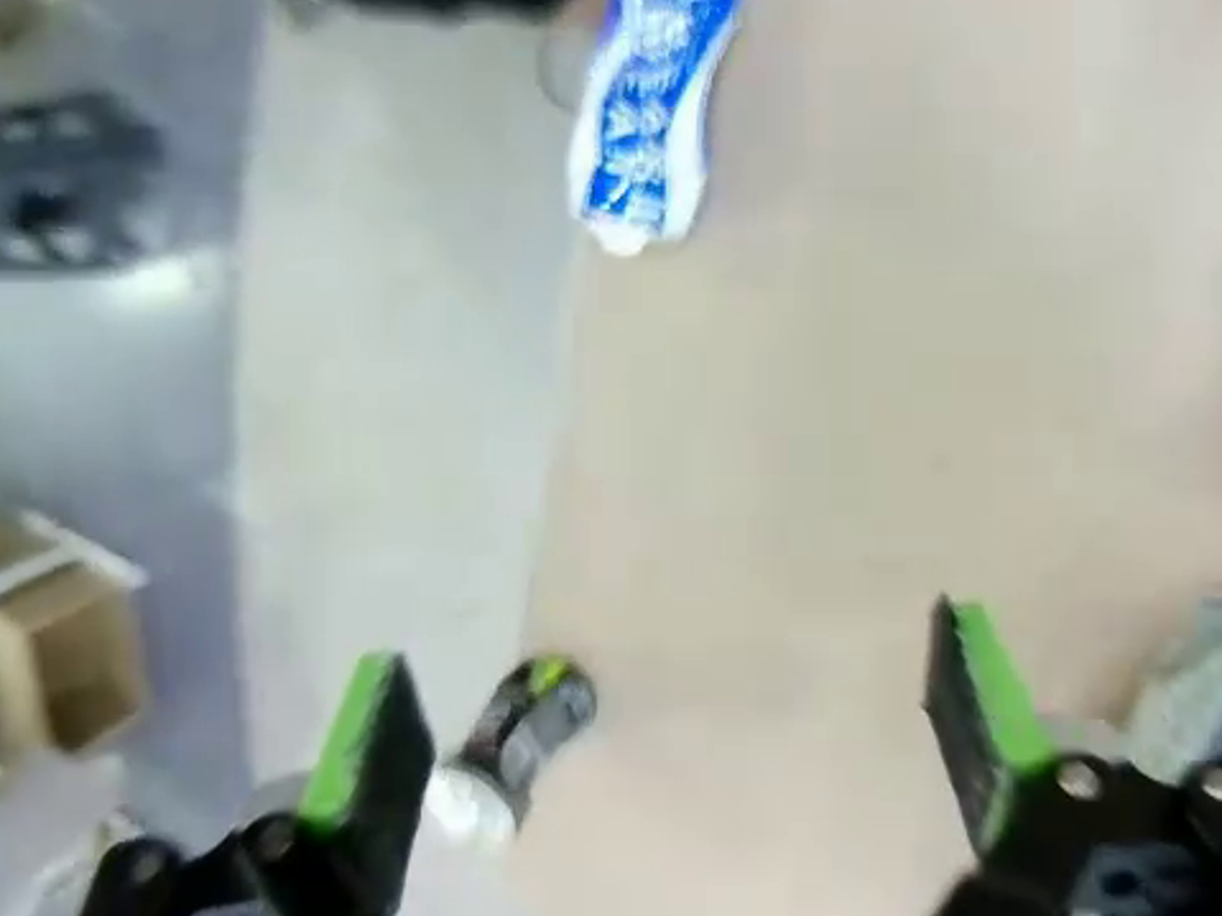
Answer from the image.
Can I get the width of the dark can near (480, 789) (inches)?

From the image, the width of the dark can near (480, 789) is estimated at 1.5 inches.

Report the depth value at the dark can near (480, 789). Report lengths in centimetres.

From the viewpoint of this photo, the dark can near (480, 789) is 39.8 centimetres away.

